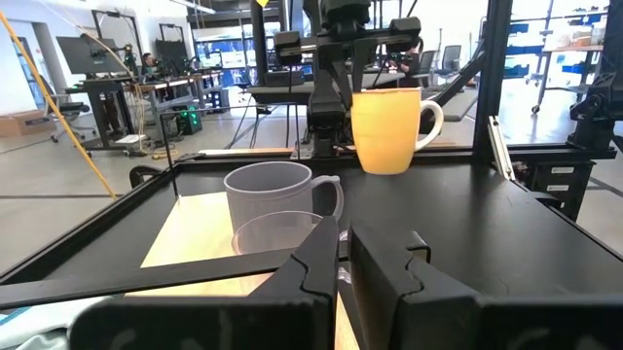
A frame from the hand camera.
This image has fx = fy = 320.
checking depth order, point x=19, y=85 or point x=313, y=118 nearer the camera? Reply in plain English.
Point x=313, y=118, by the look of it.
What's the distance from my viewpoint to point x=100, y=149? Reply in plain English.
It's about 411.9 cm away.
quick q: point x=35, y=178 under 650 cm from the cam? Reply YES or NO.
YES
Point x=277, y=292 closer than 2.6 cm to the lens? Reply YES or NO.
NO
depth from camera for point x=413, y=273
Reply in plain English.
Approximately 6.6 cm.
Distance of point x=365, y=299 from the lens? Reply in plain English.
It's 8.4 cm away.
